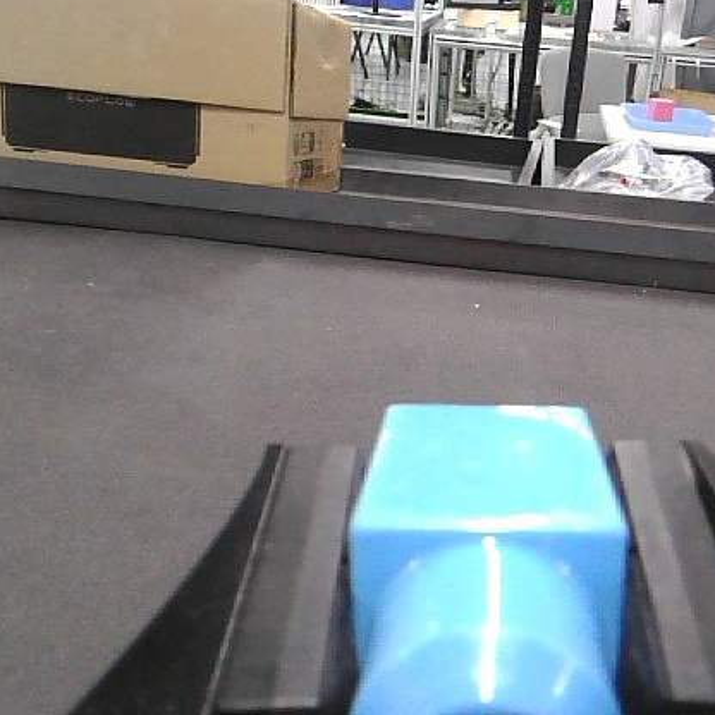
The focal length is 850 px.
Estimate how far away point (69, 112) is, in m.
1.003
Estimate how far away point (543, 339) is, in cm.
83.2
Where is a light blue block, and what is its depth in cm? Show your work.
Pixel: (494, 495)
Opposite edges: (351, 558), (626, 560)
Span in pixels = sqrt((626 - 351)^2 + (560 - 558)^2) = 275 px
Physical span: about 2.8 cm
Depth = focal length * physical span / span in pixels = 850 * 2.8 / 275 = 8.7 cm
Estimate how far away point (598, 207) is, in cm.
114.9
